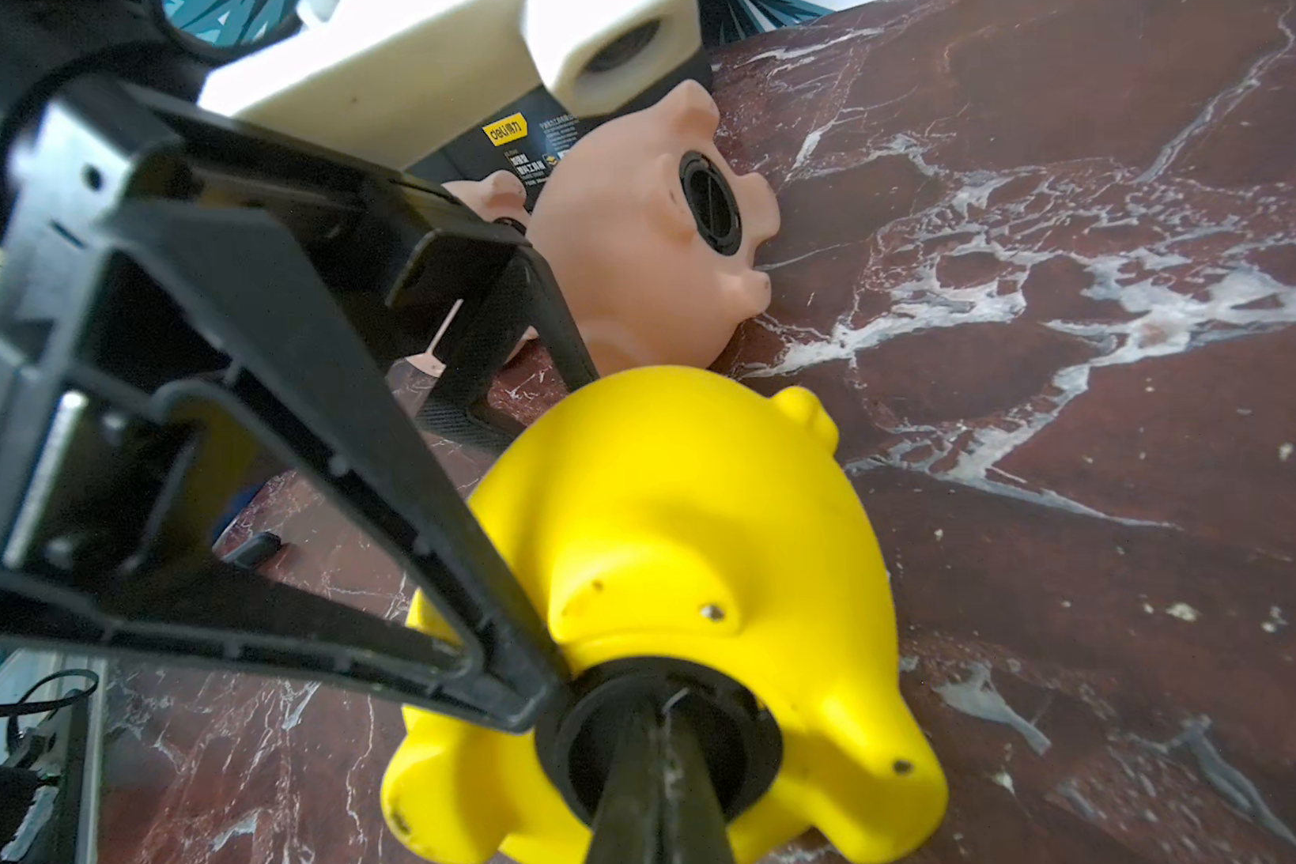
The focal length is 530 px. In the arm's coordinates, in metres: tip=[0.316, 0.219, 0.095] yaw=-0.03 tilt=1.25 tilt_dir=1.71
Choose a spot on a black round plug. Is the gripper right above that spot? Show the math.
Black round plug: at (738, 730)
Going straight down, the gripper lands at: (657, 734)
Gap right in the image: about 0.015 m
Gap up in the image: about -0.002 m
Image right, in the arm's axes = (cos(yaw), sin(yaw)) = (cos(-0.03), sin(-0.03)) = (1.000, -0.030)
Image up, in the arm's axes = (-sin(yaw), cos(yaw)) = (0.030, 1.000)
Move = gap right * image right + gap up * image up = 0.015 * (1.000, -0.030) + (-0.002) * (0.030, 1.000) = (0.015, -0.002) m
Target = tip + move = (0.316, 0.219) + (0.015, -0.002) = (0.331, 0.217) m
Length of the move = sqrt(0.015^2 + (-0.002)^2) = 0.015 m
Lined up (within 0.02 m)? 0.015 < 0.02, so yes
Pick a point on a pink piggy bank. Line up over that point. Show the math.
Pink piggy bank: at (648, 292)
Going straight down, the gripper lands at: (657, 734)
Gap right in the image: about -0.010 m
Gap up in the image: about 0.150 m
Image right, in the arm's axes = (cos(yaw), sin(yaw)) = (cos(-0.03), sin(-0.03)) = (1.000, -0.030)
Image up, in the arm's axes = (-sin(yaw), cos(yaw)) = (0.030, 1.000)
Move = gap right * image right + gap up * image up = -0.010 * (1.000, -0.030) + 0.150 * (0.030, 1.000) = (-0.006, 0.150) m
Target = tip + move = (0.316, 0.219) + (-0.006, 0.150) = (0.310, 0.369) m
Length of the move = sqrt((-0.006)^2 + 0.150^2) = 0.150 m
Already lined up (within 0.02 m)? 0.150 >= 0.02, so no
